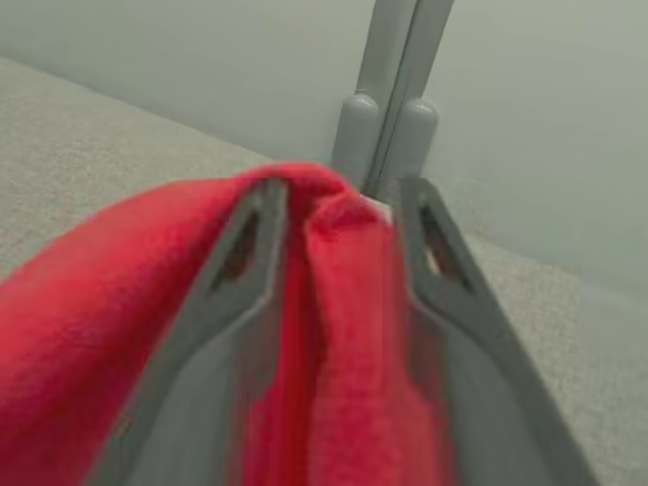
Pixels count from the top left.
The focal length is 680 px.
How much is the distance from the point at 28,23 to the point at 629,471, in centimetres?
approx 71.8 centimetres
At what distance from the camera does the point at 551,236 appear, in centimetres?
Somewhere near 71.5 centimetres.
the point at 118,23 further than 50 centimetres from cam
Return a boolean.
true
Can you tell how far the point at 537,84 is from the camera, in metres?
That's 0.602 metres.
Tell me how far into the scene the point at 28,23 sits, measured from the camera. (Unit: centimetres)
It's about 72.6 centimetres away.
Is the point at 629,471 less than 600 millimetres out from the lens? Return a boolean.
true
